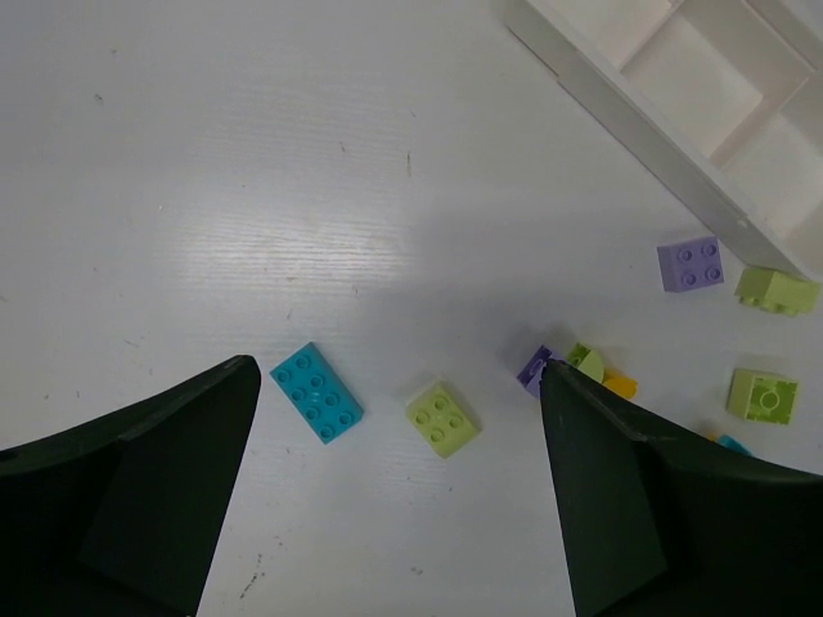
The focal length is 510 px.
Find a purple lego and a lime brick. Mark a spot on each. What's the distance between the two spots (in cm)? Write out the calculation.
Purple lego: pixel (689, 264), depth ≈ 32.9 cm
Lime brick: pixel (435, 414), depth ≈ 34.2 cm
Difference across the image ≈ 19.5 cm
Depth difference = 34.2 − 32.9 = 1.3 cm
Straight-line distance = √(difference across the image² + depth difference²) = √(19.5² + 1.3²) = 19.5 cm
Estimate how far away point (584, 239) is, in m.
0.35
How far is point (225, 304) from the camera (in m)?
0.35
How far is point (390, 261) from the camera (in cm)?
35.0
